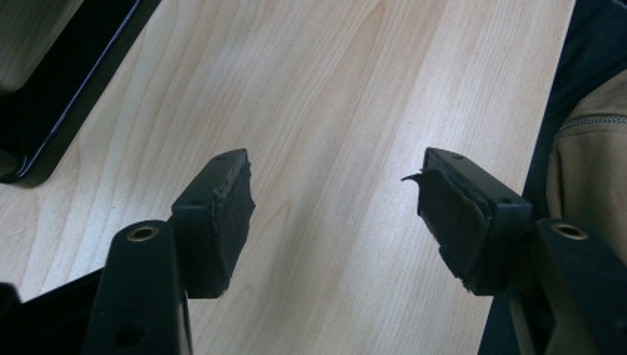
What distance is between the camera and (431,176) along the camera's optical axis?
0.332 ft

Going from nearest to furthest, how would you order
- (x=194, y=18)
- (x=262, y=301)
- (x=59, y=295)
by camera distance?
(x=59, y=295), (x=262, y=301), (x=194, y=18)

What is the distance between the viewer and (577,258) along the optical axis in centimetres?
6.2

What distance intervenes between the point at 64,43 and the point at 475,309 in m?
0.27

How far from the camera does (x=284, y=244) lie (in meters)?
0.17

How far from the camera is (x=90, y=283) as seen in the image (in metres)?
0.07

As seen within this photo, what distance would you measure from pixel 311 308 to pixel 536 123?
0.18 m

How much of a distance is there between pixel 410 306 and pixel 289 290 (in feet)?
0.22

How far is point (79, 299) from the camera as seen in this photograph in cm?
6.6

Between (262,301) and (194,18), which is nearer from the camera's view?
(262,301)

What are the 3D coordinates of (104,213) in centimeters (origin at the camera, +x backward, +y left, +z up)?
(-17.2, 11.3, -1.9)

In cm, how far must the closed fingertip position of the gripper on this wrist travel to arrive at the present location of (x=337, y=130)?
8.5

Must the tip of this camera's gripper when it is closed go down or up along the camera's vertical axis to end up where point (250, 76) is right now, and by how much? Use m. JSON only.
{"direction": "up", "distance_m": 0.056}

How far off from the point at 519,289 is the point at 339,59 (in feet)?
0.53

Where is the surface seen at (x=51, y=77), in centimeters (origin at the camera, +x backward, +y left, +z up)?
(-16.9, 14.0, 5.3)

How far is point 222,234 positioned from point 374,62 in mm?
159

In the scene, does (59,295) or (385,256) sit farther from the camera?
(385,256)

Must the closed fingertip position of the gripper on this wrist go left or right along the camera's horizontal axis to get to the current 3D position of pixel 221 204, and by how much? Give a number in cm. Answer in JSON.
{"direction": "left", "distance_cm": 2.8}

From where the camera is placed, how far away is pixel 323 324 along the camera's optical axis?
0.17m

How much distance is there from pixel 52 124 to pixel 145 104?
46 mm

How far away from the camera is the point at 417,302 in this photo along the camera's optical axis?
17.4 cm

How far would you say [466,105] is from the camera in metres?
0.20

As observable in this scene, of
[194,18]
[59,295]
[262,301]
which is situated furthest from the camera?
[194,18]

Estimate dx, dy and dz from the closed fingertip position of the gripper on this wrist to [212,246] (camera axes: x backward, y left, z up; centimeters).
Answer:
(3.0, 2.9, -2.1)

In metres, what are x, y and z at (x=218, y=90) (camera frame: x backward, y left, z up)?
(-0.188, 0.056, 0.051)

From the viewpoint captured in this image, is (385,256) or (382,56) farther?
(382,56)

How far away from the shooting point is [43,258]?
0.544ft
